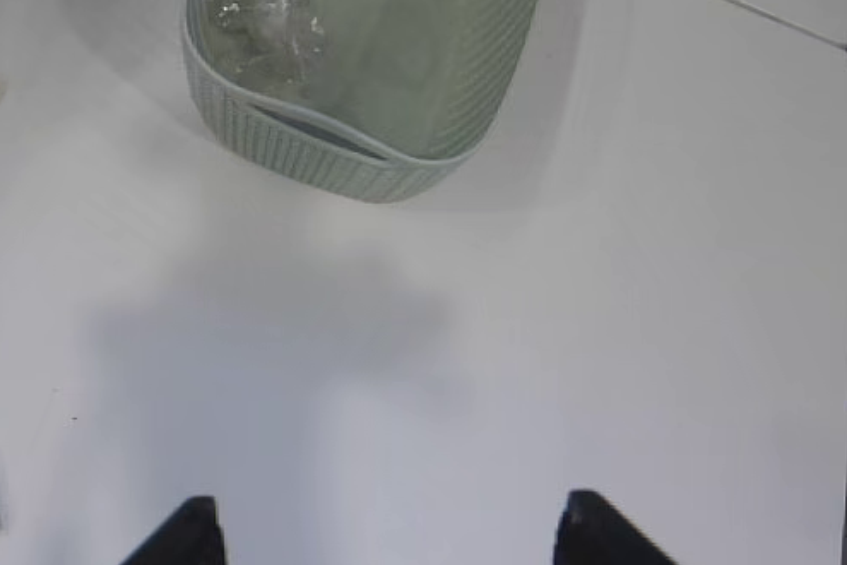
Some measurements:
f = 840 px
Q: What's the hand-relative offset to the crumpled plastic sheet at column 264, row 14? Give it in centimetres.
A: 5.5 cm to the left; 4.7 cm up; 35.7 cm forward
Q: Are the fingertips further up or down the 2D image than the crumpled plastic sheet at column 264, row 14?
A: down
